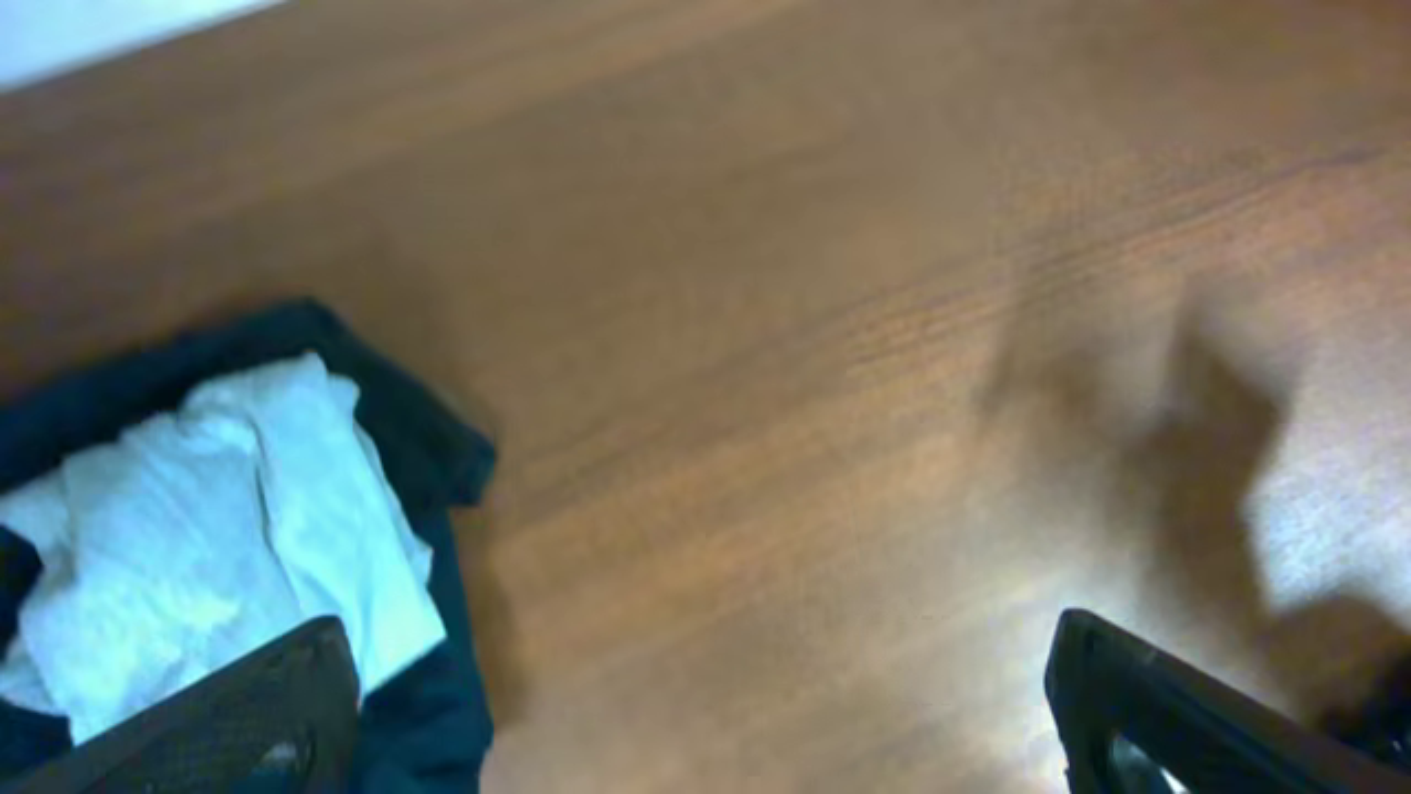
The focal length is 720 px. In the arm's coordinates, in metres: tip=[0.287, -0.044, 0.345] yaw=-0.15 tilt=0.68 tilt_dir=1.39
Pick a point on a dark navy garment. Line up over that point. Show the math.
Dark navy garment: pixel (424, 724)
Where the gripper would land: (687, 580)
Error right in the picture ≈ -0.136 m
Error up in the picture ≈ -0.074 m
Picture right, in the arm's axes = (cos(yaw), sin(yaw)) = (cos(-0.15), sin(-0.15)) = (0.989, -0.149)
Picture up, in the arm's axes = (-sin(yaw), cos(yaw)) = (0.149, 0.989)
Move = error right × picture right + error up × picture up = -0.136 × (0.989, -0.149) + (-0.074) × (0.149, 0.989) = (-0.146, -0.053) m
Goal = tip + move = (0.287, -0.044) + (-0.146, -0.053) = (0.141, -0.097) m
Length of the move = √((-0.146)² + (-0.053)²) = 0.155 m
Lined up already (within 0.02 m)? 0.155 ≥ 0.02, so no
